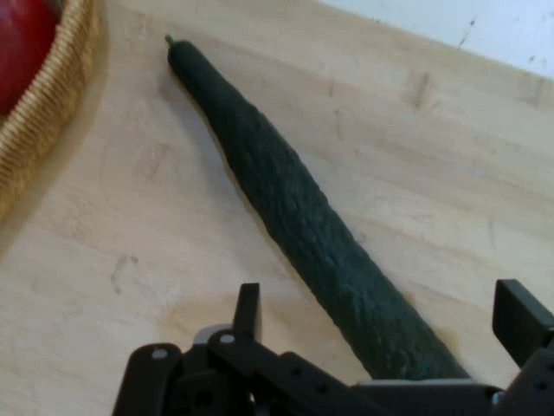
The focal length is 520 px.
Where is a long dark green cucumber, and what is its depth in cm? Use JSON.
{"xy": [299, 217], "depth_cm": 26.7}
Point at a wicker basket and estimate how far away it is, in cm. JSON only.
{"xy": [43, 130], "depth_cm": 26.7}
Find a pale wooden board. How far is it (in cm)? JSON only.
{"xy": [416, 182], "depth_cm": 30.4}
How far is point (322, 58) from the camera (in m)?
0.324
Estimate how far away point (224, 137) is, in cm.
29.4
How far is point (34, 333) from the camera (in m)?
0.296
